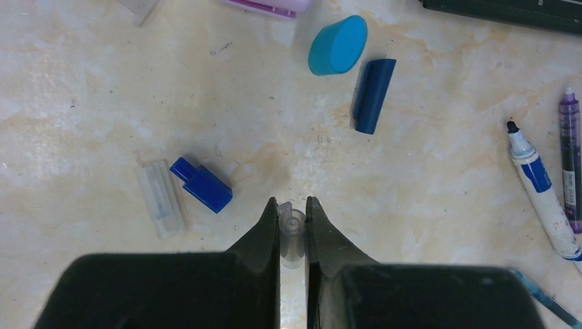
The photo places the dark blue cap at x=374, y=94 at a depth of 159 millimeters.
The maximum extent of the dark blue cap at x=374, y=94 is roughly 39 millimeters.
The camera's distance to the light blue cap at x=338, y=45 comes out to 128 millimeters.
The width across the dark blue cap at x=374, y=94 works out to 15 millimeters.
